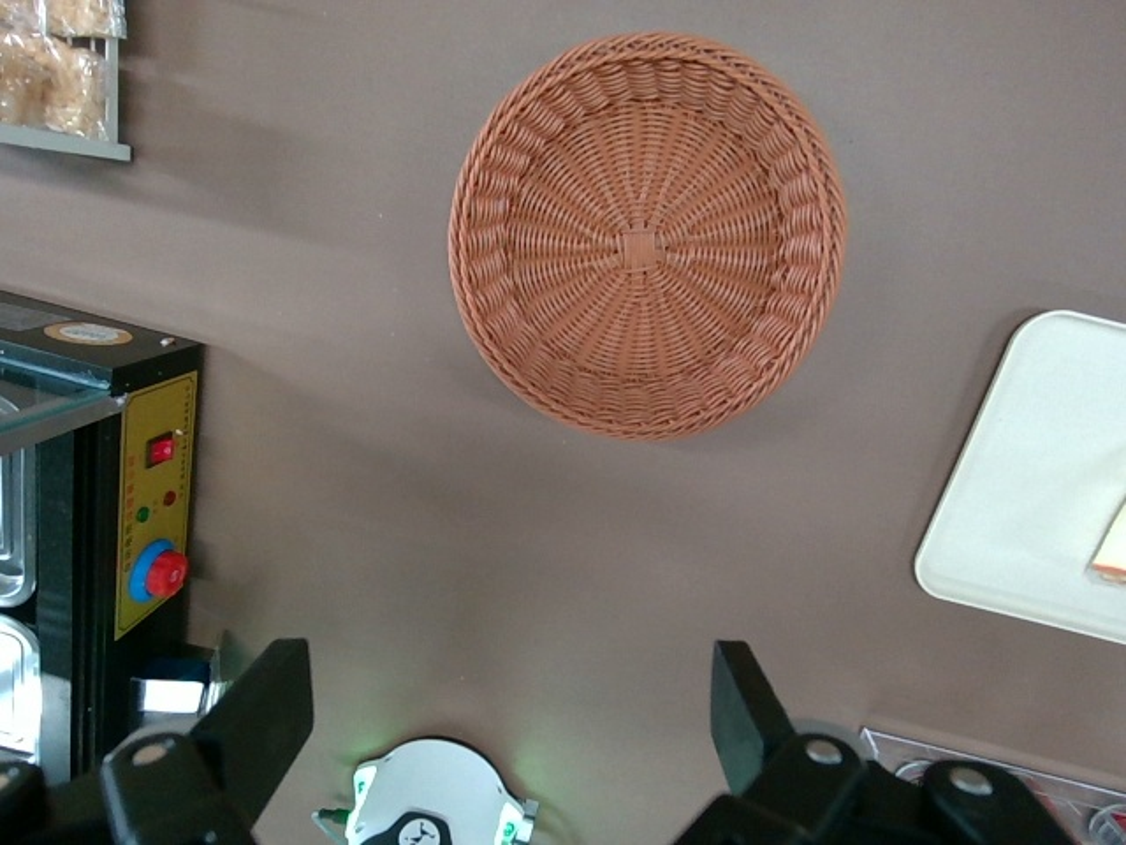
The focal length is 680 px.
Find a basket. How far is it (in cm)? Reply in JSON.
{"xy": [646, 220], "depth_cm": 54.3}
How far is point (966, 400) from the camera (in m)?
0.569
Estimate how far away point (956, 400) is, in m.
0.570
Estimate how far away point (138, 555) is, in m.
0.604
